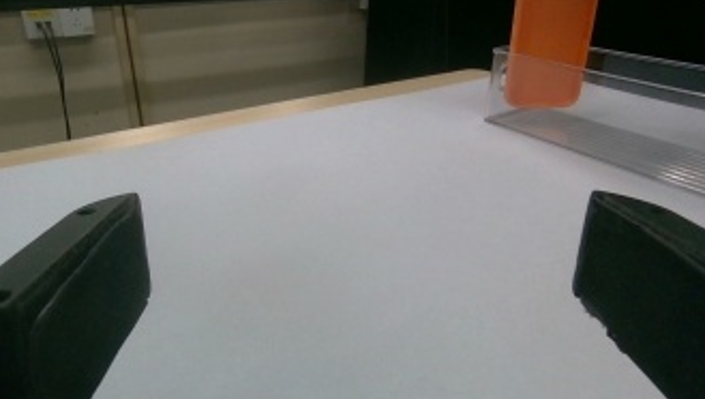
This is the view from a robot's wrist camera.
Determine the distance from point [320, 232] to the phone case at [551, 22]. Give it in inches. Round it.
13 in
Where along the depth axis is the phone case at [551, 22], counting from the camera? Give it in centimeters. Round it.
It's about 45 cm away.
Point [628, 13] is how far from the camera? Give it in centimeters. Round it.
101 cm, roughly.
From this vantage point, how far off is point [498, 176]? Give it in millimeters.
Close to 373 mm.
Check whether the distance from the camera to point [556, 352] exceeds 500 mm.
No.
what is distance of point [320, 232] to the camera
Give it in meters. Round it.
0.29 m.
